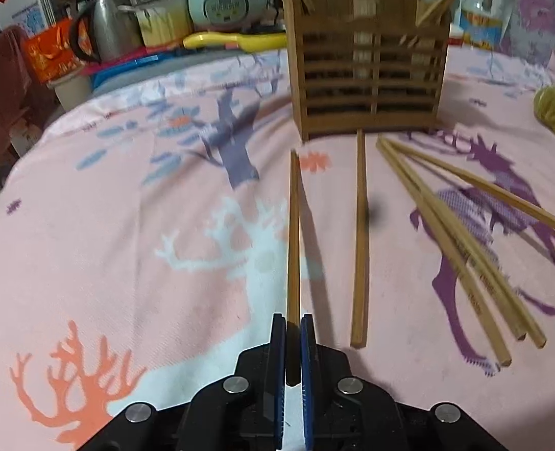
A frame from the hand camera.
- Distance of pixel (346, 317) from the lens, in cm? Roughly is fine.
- around 15 centimeters
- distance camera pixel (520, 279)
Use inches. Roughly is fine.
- around 6 inches
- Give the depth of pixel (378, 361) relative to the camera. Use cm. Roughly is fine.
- around 14 centimeters
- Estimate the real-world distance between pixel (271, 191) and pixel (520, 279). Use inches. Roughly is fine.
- around 7 inches
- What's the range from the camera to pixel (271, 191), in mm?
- around 229 millimeters
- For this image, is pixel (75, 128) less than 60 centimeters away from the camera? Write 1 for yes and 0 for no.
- 1
